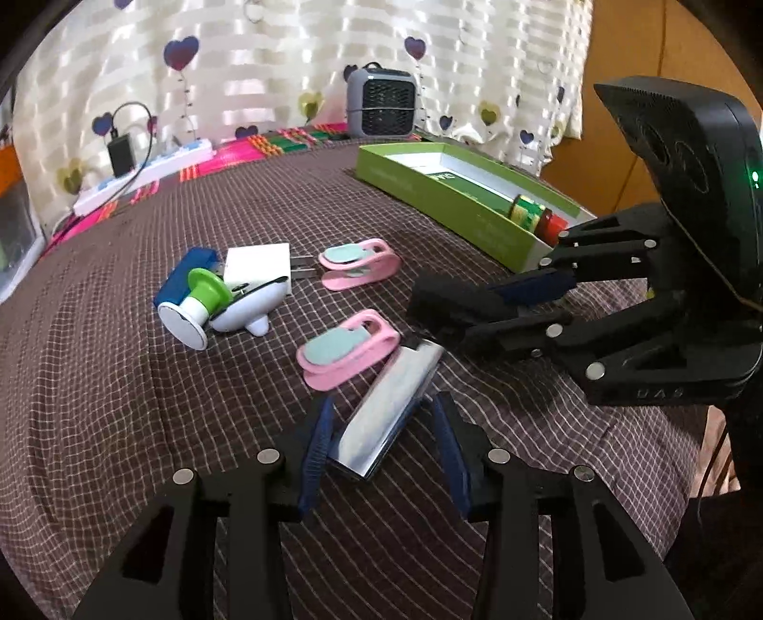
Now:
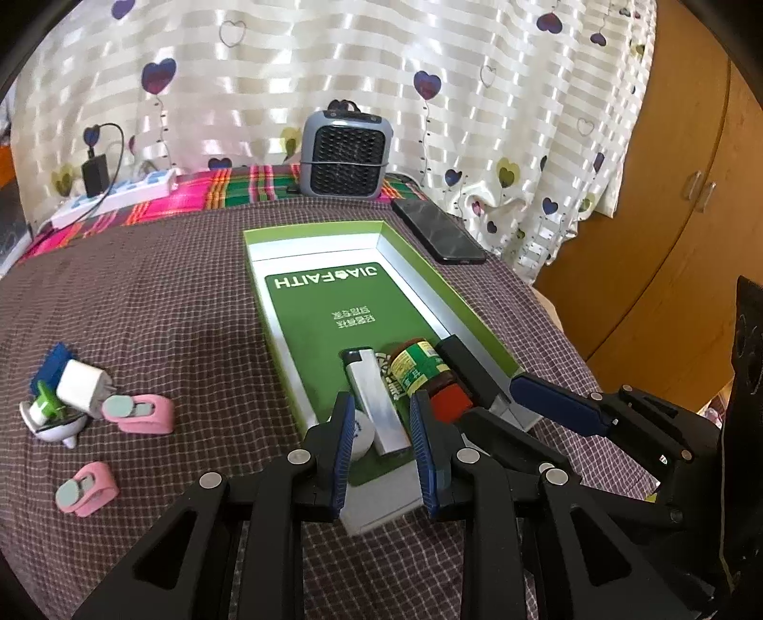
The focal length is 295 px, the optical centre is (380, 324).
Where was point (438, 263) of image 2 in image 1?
hidden
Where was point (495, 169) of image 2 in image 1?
[477, 112]
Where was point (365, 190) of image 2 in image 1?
[404, 130]
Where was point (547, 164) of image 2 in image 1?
[520, 102]
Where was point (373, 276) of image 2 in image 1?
[452, 179]
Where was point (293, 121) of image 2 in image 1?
[310, 88]
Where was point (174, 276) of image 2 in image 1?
[291, 192]
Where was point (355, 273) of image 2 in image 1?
[440, 177]
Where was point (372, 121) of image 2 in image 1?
[403, 75]
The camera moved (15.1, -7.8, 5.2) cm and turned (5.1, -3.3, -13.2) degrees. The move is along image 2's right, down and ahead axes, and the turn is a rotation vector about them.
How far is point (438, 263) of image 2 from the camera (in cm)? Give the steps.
Match in image 1: hidden, so can't triangulate
Depth by eye ≈ 32.9 cm
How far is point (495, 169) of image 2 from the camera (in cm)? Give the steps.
Match in image 1: (477, 112)
Lens distortion: too large to triangulate
Depth by eye ≈ 60.5 cm
